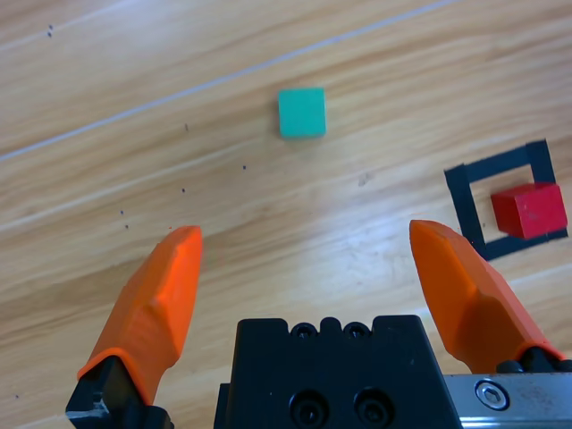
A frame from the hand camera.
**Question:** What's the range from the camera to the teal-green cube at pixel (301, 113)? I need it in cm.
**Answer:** 30.7

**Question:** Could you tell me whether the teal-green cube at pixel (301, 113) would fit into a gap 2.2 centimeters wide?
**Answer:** no

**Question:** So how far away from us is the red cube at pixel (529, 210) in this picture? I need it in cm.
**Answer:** 31.0

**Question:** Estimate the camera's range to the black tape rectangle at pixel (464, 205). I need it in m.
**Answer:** 0.351

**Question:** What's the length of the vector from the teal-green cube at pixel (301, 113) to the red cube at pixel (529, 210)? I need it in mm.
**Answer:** 220

